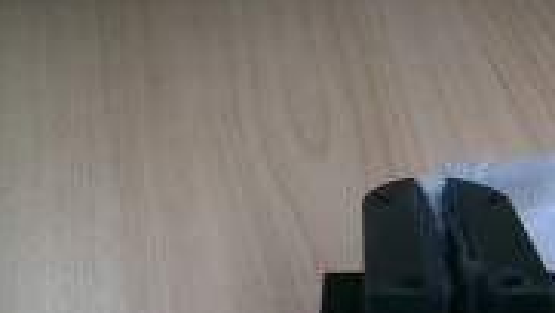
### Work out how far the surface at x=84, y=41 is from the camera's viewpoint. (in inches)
6.6 inches.

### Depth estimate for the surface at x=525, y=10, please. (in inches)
6.8 inches.

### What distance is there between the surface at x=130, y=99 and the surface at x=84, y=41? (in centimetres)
2.1 centimetres.

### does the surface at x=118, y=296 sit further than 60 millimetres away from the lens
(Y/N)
Y.

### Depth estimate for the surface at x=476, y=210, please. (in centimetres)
8.8 centimetres.

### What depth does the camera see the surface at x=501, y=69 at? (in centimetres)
16.1 centimetres.

